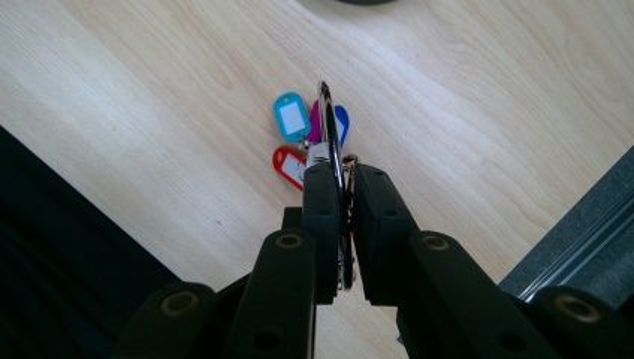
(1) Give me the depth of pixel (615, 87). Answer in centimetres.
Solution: Roughly 28.0 centimetres.
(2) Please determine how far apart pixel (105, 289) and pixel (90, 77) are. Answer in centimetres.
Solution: Around 16.6 centimetres.
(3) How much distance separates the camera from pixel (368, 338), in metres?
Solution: About 0.279 metres from the camera.
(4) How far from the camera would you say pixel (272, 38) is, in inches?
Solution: Approximately 9.7 inches.
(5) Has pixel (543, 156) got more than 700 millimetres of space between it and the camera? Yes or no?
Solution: No.
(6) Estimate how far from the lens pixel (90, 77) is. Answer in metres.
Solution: Roughly 0.235 metres from the viewpoint.
